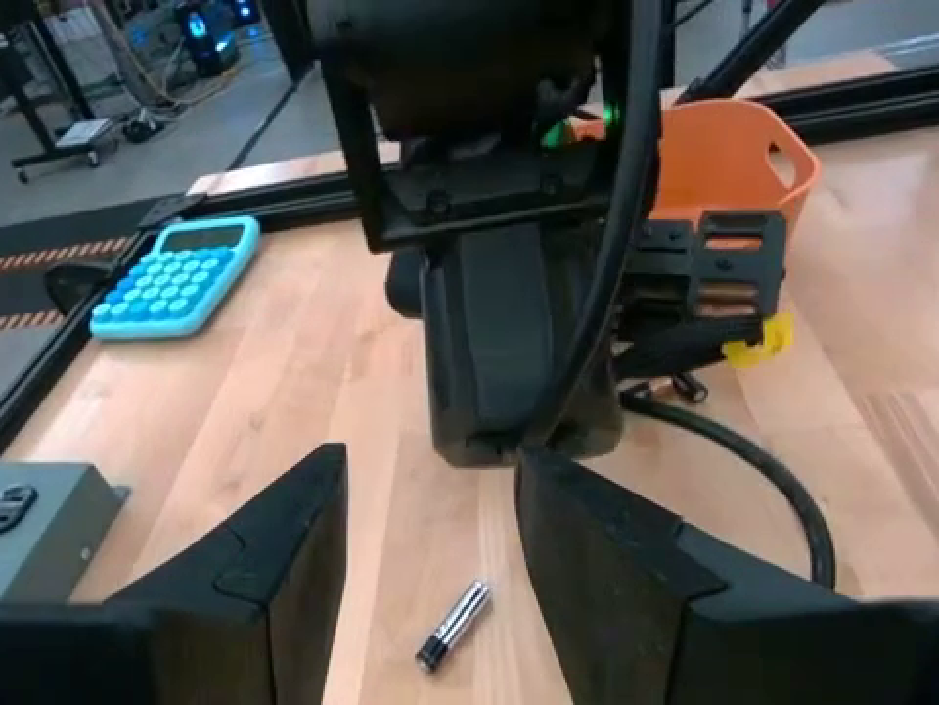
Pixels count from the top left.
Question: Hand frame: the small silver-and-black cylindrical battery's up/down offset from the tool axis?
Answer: Just 14.6 centimeters down.

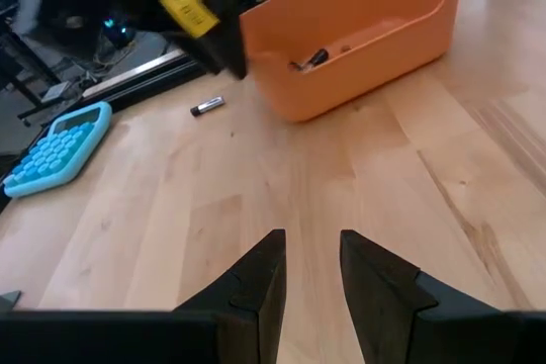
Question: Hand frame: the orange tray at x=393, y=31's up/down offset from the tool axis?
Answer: Just 8.3 centimeters up.

